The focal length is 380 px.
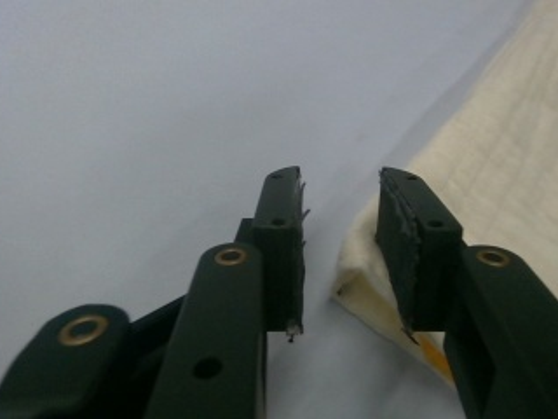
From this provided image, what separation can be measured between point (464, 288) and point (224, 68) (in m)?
0.128

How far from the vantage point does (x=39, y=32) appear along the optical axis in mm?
168

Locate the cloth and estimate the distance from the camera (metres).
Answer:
[555, 157], 0.132 metres

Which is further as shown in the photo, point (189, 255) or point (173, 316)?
point (189, 255)

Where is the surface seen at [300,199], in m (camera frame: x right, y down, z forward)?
(0.006, -0.002, 0.098)

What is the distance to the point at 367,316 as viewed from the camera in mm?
109

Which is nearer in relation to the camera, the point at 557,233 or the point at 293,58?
the point at 557,233

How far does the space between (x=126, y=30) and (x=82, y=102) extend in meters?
0.041

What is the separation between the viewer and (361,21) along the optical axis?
16.7 centimetres

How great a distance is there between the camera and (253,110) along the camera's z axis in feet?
0.480

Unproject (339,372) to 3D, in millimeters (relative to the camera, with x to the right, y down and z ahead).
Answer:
(17, 46, 104)

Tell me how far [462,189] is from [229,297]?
0.098 meters

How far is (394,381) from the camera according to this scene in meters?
0.103

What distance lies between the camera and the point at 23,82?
0.155 m

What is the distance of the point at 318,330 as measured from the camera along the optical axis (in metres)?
0.110

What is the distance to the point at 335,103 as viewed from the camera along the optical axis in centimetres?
14.7

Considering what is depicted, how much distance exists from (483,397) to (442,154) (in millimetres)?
91
